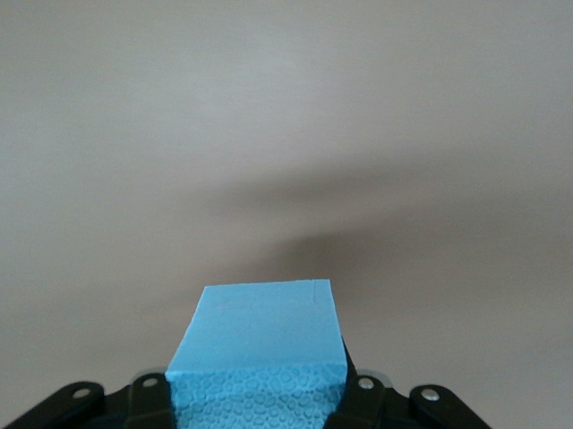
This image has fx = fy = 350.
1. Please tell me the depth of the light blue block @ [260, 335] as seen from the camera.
13.1 cm
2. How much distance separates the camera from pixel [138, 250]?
31.2 cm
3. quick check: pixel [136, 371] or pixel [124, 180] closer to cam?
pixel [124, 180]
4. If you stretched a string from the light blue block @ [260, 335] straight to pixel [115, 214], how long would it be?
22.8 cm
